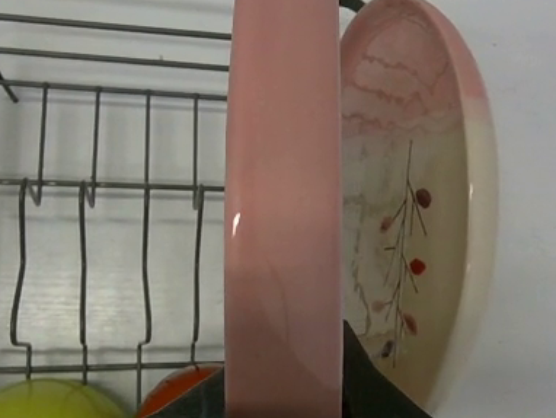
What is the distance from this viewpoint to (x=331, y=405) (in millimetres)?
78

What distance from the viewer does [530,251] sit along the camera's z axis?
1.355 ft

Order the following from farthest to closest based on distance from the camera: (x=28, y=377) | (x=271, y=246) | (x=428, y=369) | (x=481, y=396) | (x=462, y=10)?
(x=462, y=10) > (x=481, y=396) > (x=28, y=377) > (x=428, y=369) > (x=271, y=246)

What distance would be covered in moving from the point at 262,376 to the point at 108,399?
0.291 m

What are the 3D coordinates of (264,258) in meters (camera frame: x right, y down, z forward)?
(-0.002, 0.007, 0.079)

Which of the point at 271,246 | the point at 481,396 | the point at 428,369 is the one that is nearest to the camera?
the point at 271,246

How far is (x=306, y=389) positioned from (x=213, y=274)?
301 millimetres

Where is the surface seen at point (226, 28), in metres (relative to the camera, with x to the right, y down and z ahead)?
(-0.035, -0.126, 0.418)

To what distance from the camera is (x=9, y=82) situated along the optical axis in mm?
374

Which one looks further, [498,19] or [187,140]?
[498,19]

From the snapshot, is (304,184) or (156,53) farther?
(156,53)

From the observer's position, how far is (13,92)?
38.7 cm

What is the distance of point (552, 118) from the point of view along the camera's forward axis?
441 millimetres

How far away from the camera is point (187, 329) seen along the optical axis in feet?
1.194

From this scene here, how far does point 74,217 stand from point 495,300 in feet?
0.961

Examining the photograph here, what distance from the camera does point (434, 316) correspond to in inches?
7.11

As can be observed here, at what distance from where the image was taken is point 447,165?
184 millimetres

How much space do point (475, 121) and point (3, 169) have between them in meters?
0.304

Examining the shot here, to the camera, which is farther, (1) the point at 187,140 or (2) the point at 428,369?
(1) the point at 187,140

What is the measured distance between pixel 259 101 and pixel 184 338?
0.299 m

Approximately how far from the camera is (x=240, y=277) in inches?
3.08

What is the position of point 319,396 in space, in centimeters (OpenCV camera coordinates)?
(0.6, 2.6, 7.8)

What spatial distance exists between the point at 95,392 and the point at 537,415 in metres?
0.299
